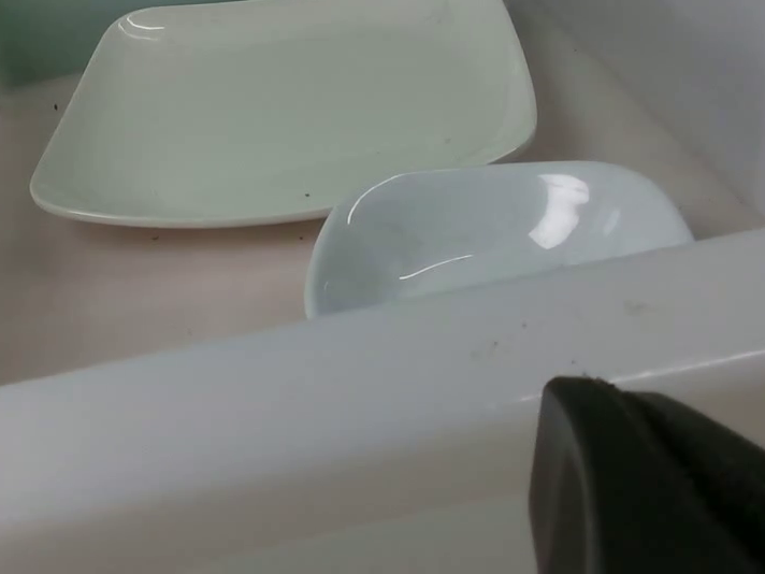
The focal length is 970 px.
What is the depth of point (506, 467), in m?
0.14
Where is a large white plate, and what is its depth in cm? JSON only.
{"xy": [261, 102], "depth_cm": 51.1}
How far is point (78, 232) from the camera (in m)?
0.43
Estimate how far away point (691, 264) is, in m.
0.15
